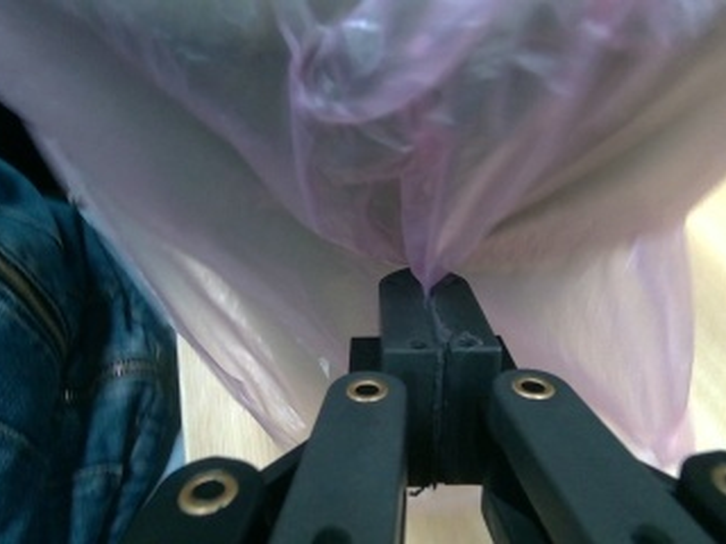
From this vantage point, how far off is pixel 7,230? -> The camera is 22.8 cm from pixel 7,230.
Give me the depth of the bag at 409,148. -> Around 10.4 cm.
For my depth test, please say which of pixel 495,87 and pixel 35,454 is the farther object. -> pixel 35,454
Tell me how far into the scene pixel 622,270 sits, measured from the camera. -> Approximately 24.7 cm.
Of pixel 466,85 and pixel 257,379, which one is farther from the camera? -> I'd go with pixel 257,379.
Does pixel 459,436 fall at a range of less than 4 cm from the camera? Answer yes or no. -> no
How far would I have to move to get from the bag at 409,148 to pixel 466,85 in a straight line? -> Around 1.7 cm.
